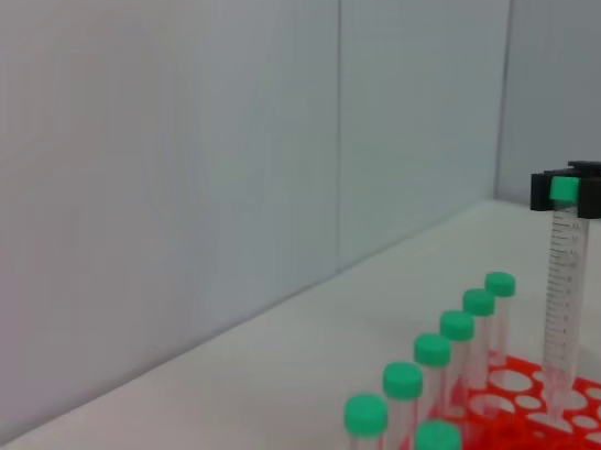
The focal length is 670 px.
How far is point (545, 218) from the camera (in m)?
0.96
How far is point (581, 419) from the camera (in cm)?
43.3
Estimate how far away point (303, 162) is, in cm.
67.5
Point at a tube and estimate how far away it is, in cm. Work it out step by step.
Location: (566, 307)
Endpoints: (559, 424), (571, 178)
Span in pixels = √((571 − 559)² + (424 − 178)²) = 246 px
True span ≈ 15.9 cm
Distance from the camera = focal length × true span / span in pixels = 670 × 15.9 / 246 = 43.3 cm
